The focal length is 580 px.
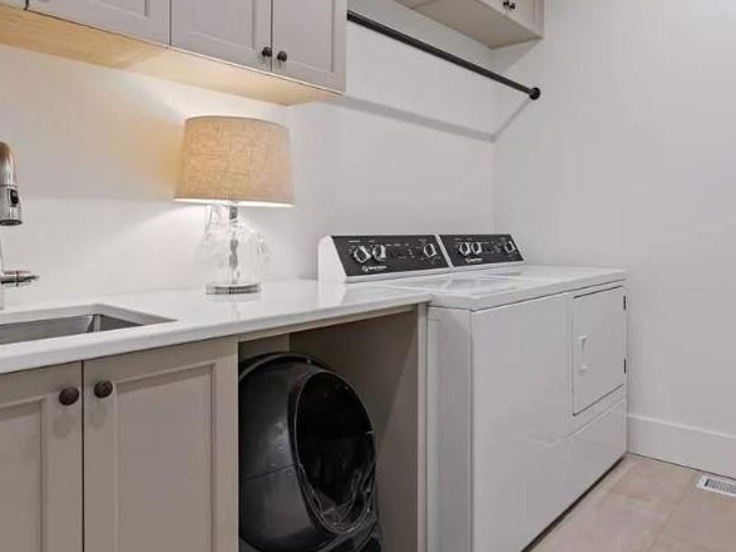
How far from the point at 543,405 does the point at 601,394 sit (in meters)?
0.55

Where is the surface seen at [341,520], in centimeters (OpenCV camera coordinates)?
(-6, 64, 154)

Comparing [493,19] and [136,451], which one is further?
[493,19]

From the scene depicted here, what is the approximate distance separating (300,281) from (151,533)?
1.12 meters

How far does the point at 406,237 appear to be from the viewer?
2449mm

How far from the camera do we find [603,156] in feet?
9.01

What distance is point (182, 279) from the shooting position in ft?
6.41

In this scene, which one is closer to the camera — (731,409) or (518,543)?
(518,543)

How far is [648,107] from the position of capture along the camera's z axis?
259 centimetres

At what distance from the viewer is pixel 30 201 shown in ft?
5.30

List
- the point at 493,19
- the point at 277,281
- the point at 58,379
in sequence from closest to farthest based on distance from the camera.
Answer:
the point at 58,379 → the point at 277,281 → the point at 493,19

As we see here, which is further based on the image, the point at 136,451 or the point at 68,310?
the point at 68,310

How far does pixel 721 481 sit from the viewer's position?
237cm

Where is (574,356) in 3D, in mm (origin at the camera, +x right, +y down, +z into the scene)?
(784, 305, 2120)

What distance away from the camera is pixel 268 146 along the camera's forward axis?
1.79 meters

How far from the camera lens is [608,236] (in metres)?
2.75

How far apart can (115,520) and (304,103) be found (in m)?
1.54

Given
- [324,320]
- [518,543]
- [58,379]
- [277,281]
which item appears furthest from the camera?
[277,281]

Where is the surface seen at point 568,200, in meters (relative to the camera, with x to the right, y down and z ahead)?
(1.04, -0.39, 2.88)

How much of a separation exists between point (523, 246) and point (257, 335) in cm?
207

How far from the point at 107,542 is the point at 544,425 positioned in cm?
137

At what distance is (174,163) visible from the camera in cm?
190

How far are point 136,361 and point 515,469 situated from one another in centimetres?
121
